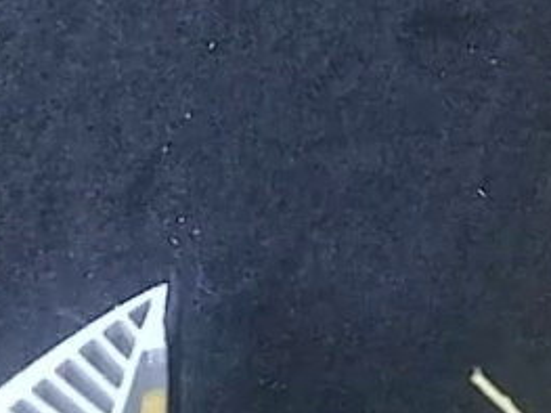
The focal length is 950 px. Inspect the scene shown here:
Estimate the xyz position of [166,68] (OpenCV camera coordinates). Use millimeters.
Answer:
(-18, -23, 160)

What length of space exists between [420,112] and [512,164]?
0.73 inches

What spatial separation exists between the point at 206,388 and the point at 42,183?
0.138ft

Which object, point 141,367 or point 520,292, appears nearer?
point 141,367

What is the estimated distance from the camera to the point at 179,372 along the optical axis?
0.494ft

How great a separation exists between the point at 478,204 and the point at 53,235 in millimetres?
71

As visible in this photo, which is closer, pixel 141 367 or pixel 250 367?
pixel 141 367

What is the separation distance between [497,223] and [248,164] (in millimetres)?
44

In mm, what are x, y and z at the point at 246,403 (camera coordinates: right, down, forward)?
(-5, 31, 151)

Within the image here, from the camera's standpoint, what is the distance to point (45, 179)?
154mm

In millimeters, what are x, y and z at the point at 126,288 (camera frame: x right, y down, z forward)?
(-24, 13, 152)

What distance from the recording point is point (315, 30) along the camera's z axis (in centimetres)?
16.5

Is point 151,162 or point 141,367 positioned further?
point 151,162

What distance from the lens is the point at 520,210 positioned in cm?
16.3

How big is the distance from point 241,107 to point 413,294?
43 mm

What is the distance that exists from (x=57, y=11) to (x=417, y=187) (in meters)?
0.068

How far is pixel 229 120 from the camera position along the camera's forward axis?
16.0 centimetres

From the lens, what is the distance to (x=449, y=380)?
0.156 m

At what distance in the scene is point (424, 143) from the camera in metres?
0.164

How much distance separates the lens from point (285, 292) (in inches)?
6.12

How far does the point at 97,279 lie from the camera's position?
15.2 cm
